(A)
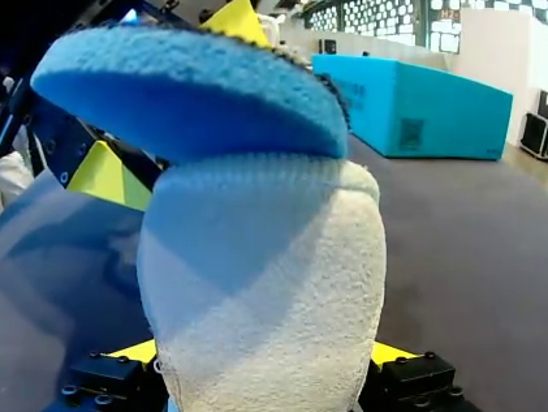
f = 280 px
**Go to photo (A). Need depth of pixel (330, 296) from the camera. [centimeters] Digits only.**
5.9

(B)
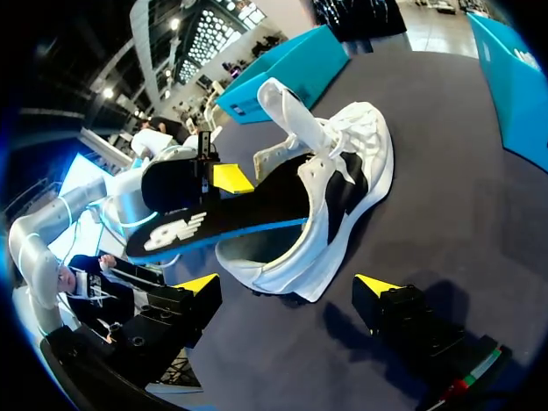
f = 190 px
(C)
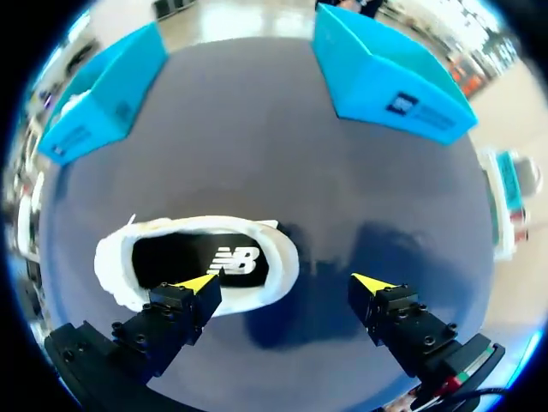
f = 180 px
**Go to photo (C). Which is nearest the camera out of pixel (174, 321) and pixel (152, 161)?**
pixel (174, 321)

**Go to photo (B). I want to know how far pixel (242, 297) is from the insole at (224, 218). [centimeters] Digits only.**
20.6

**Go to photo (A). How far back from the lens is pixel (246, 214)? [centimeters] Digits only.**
5.7

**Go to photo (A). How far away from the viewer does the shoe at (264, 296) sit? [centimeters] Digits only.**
5.7

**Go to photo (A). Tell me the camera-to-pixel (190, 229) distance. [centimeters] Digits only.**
5.8

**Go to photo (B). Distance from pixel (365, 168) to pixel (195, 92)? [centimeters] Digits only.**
786.0

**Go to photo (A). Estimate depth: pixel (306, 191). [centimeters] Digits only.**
5.8

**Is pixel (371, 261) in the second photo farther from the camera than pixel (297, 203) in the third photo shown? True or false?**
False.

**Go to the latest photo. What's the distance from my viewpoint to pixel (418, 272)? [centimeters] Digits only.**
24.7

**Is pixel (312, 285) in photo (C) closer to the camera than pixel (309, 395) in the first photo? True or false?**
False.

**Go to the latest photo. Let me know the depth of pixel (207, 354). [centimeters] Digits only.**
18.4

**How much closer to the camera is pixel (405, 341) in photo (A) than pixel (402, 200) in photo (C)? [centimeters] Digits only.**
13.5

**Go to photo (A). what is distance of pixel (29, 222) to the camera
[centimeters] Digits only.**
26.3

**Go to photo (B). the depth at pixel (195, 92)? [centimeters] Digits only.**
581.5

